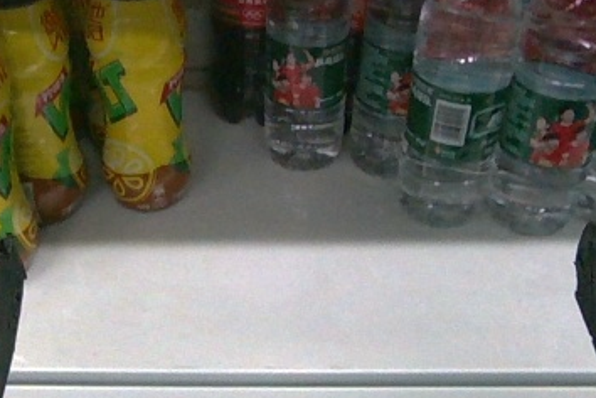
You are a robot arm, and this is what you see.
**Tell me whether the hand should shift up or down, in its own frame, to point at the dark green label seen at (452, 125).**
down

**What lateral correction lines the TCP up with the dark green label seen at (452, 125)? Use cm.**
13.9 right

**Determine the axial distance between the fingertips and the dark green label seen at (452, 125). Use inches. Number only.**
12.1

